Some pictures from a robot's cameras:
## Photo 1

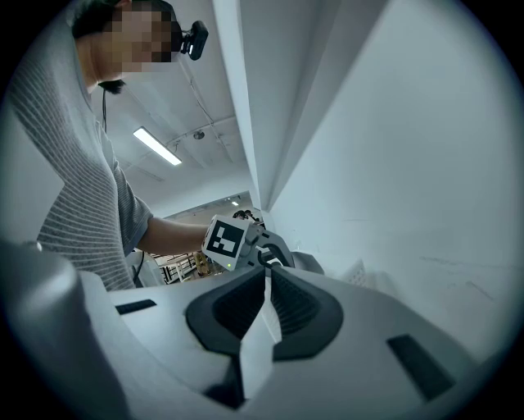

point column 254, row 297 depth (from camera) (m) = 0.09
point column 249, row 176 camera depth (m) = 3.62
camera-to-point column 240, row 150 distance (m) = 3.40
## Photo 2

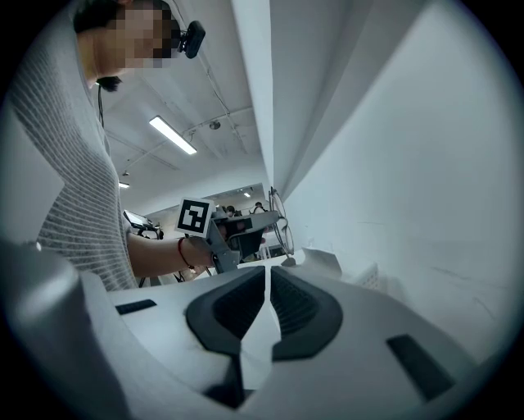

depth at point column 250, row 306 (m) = 0.08
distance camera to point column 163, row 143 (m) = 2.36
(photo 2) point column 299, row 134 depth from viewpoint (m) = 0.51
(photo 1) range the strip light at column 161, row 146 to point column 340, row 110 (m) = 2.79
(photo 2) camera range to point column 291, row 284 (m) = 0.08
